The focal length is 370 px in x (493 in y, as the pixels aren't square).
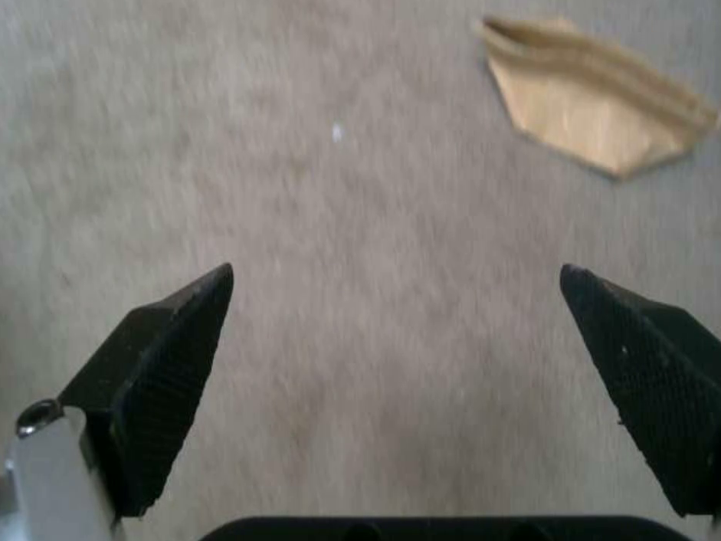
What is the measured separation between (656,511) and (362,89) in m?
0.36

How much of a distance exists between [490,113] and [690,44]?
24.8 centimetres

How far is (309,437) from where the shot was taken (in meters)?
0.28

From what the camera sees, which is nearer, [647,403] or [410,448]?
[647,403]

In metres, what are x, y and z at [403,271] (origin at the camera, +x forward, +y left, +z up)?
(0.318, -0.037, -0.001)

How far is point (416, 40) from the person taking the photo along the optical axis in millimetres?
392

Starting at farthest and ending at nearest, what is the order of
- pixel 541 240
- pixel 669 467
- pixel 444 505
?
pixel 541 240 > pixel 444 505 > pixel 669 467

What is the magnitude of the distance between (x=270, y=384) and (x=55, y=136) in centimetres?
26.9

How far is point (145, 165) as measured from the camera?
1.110ft

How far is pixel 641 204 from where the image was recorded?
0.34 metres

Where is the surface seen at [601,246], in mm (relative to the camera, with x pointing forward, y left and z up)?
(331, -217, 16)

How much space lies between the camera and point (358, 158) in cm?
34.9

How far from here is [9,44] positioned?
1.213 feet

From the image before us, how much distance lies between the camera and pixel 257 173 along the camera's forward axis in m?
0.34

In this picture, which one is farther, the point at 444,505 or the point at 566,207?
the point at 566,207

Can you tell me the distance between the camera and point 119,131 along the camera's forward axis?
0.35 meters

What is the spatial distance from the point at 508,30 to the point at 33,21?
0.48m

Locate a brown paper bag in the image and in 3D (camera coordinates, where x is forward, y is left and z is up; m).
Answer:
(601, 119), at (0.353, -0.232, 0.109)
